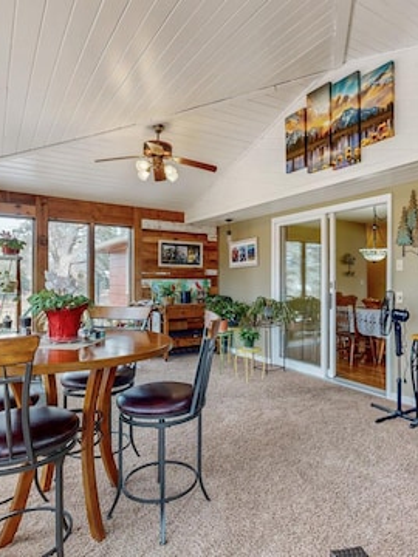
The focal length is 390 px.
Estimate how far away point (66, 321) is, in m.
2.242
